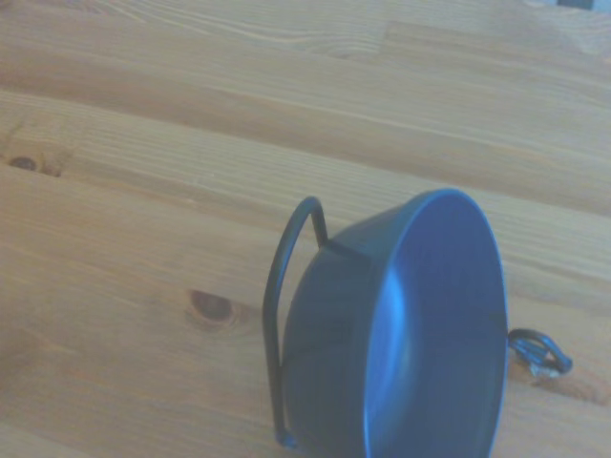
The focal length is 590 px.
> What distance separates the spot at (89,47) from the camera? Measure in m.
Estimated at 0.418 m.
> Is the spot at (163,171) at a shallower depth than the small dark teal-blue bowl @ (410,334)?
nope
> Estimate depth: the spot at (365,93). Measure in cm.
Maybe 38.7 cm.
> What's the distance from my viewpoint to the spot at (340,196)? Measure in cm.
Around 34.8 cm.
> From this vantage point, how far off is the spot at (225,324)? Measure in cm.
Depth: 31.1 cm.
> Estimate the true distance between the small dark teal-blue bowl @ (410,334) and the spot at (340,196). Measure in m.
That's roughly 0.096 m.
